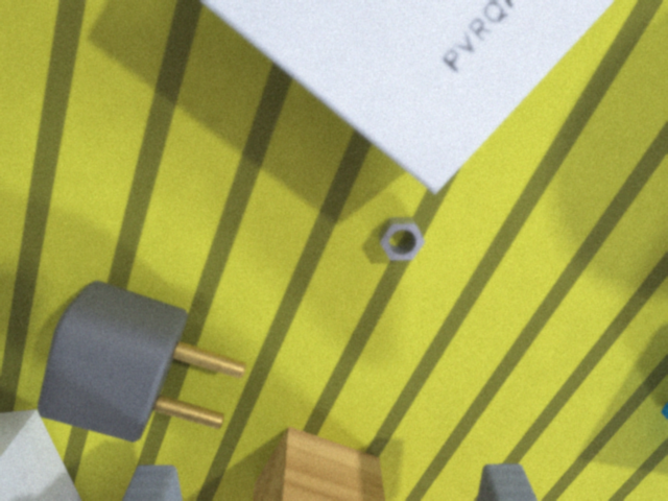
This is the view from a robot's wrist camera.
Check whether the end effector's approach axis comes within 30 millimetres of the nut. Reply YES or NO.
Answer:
NO
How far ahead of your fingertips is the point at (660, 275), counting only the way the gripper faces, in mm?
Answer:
Roughly 29 millimetres
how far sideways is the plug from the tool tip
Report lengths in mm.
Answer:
Left: 48 millimetres
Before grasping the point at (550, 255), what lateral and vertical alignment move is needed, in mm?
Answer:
Right: 58 millimetres, up: 56 millimetres
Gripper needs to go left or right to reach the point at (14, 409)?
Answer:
Left
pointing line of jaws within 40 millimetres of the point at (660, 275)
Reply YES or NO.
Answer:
NO
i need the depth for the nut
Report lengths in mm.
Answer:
Roughly 120 millimetres
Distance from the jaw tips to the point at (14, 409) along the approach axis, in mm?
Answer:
Roughly 26 millimetres
